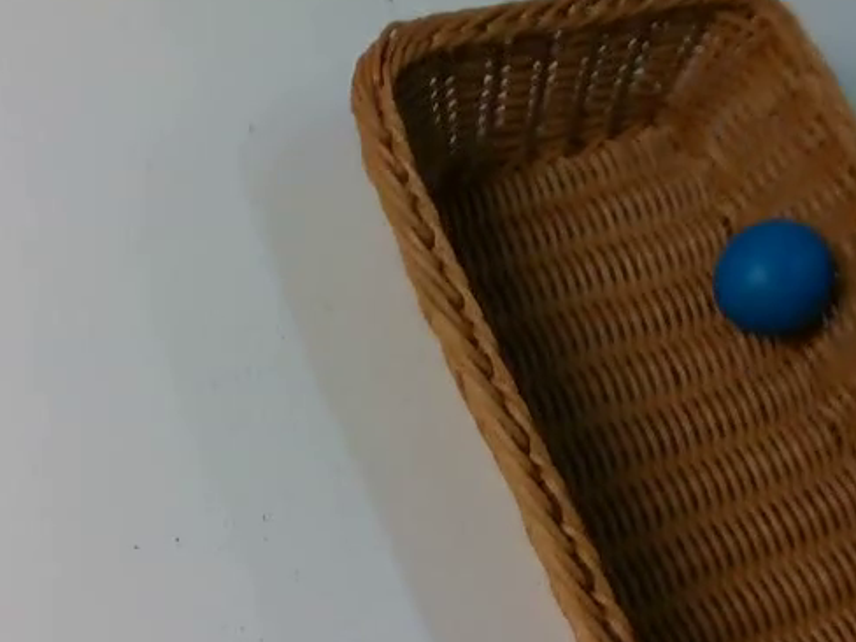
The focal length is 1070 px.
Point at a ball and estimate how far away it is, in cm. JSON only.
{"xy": [774, 278], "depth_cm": 40.9}
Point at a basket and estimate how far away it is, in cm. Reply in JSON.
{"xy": [653, 414], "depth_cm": 42.3}
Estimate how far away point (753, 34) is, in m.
0.44
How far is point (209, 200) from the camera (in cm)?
42.9
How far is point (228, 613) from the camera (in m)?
0.37
